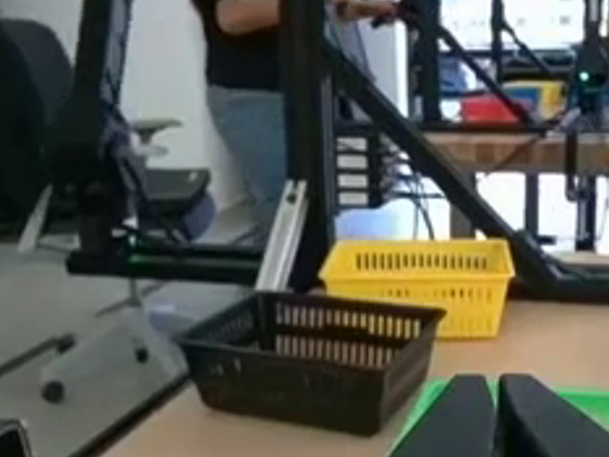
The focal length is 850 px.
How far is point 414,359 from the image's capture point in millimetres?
580

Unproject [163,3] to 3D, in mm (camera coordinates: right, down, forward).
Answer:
(-559, -920, 3682)

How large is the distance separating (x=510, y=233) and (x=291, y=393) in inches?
12.56

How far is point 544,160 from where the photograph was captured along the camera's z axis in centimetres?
201.5

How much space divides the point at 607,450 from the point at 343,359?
1.920 feet

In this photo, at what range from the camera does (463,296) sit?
2.224 feet

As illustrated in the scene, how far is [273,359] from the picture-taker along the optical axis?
0.561 metres

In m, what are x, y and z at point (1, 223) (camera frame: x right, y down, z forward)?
(-0.930, -0.010, 2.827)

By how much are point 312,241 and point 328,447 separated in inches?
14.50

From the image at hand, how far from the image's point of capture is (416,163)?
2.621ft

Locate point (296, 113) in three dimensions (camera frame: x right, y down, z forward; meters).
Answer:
(-0.004, -0.110, 0.838)

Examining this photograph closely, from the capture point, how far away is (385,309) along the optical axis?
0.641 metres

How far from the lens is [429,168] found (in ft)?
2.610

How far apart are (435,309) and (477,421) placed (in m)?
0.543

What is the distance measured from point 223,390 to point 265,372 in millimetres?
38

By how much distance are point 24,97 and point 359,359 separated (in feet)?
7.445

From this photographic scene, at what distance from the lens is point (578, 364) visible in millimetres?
620

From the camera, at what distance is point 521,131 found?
207.2cm
